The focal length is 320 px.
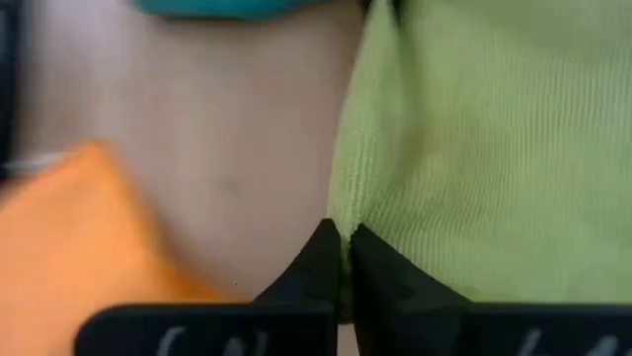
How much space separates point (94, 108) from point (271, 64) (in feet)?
0.352

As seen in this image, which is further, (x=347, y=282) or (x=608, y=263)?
(x=608, y=263)

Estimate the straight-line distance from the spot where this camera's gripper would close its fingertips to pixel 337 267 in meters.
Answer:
0.038

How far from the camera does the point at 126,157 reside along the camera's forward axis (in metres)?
0.173

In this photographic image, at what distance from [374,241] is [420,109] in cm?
8.0

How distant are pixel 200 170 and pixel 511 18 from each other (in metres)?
0.166

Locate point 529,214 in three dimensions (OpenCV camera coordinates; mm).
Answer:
(89, 15, 132)

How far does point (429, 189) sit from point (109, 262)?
0.142 meters

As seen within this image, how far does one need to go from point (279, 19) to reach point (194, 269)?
0.138 m

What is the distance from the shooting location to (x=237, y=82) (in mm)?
172

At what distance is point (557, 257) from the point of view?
0.421 feet

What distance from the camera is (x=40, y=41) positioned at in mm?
205

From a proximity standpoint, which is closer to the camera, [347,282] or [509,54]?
[347,282]

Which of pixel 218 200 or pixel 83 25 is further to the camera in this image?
pixel 83 25

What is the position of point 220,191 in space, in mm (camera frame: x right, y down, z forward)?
(-46, 6, 159)

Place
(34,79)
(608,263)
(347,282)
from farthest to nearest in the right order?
(34,79) → (608,263) → (347,282)

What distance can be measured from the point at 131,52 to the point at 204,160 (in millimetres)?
88

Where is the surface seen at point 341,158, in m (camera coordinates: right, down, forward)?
(0.009, -0.007, 0.111)

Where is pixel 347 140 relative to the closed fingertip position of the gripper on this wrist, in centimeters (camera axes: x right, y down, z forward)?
(0.1, -3.1, 0.3)

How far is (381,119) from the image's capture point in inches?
4.69

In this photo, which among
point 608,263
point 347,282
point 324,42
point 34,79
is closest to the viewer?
point 347,282

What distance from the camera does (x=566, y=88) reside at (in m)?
0.139

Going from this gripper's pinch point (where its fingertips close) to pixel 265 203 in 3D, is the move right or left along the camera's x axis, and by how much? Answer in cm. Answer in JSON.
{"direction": "left", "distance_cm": 3.4}

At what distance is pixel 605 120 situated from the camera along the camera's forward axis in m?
0.135

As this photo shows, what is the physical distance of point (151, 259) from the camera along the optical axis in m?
0.137

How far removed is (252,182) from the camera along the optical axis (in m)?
0.157

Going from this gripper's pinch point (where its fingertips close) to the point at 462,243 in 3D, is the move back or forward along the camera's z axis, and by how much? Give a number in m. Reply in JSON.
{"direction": "forward", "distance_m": 0.021}
